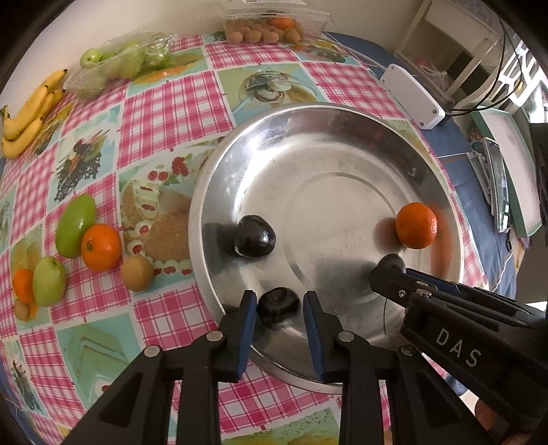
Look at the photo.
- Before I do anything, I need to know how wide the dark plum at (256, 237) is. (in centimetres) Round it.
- 3 cm
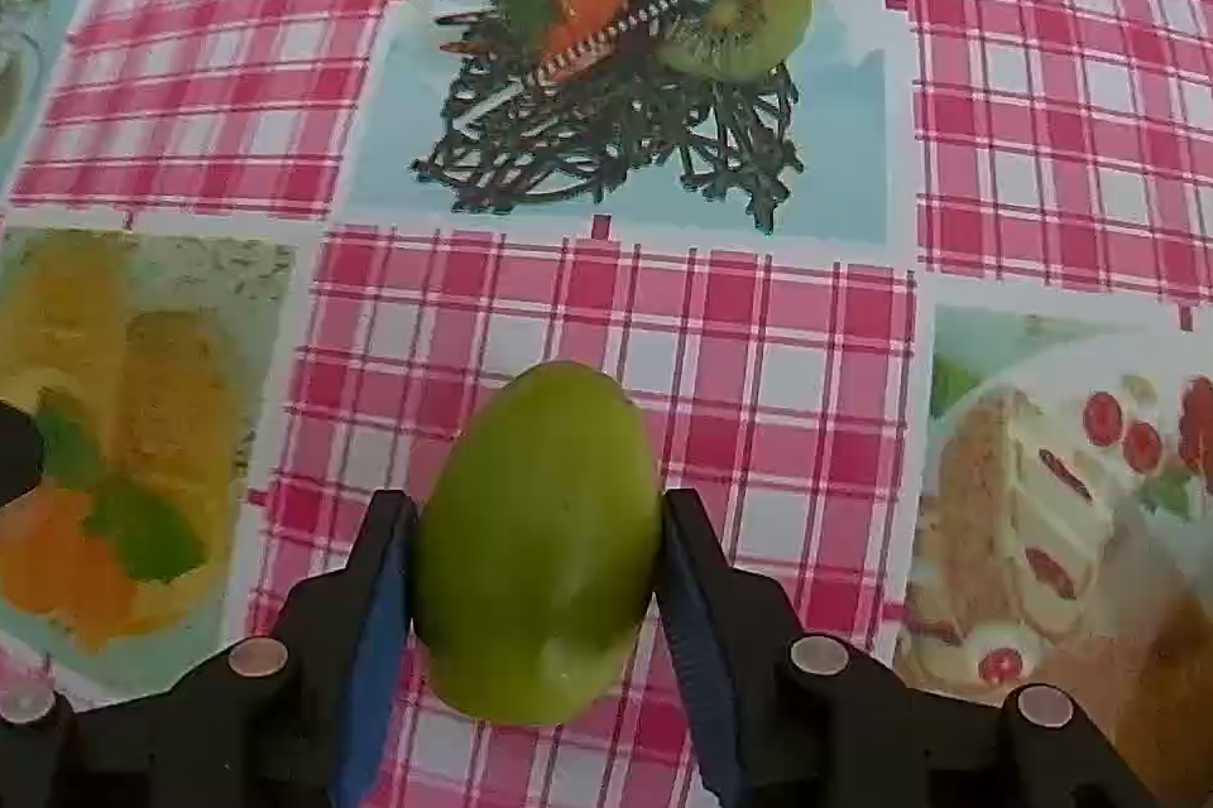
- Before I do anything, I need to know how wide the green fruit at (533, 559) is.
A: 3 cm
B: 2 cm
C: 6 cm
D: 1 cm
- A
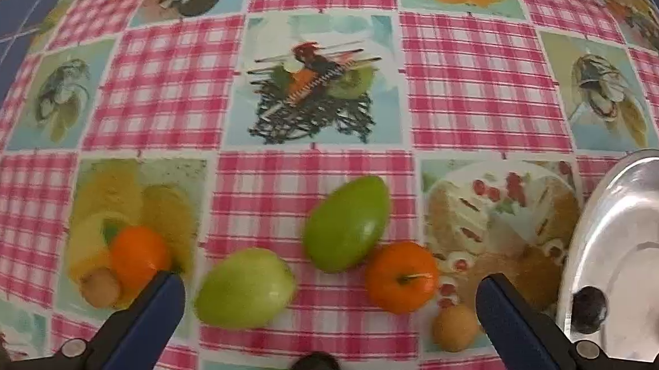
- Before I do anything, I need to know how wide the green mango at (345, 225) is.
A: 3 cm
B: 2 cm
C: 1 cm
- A
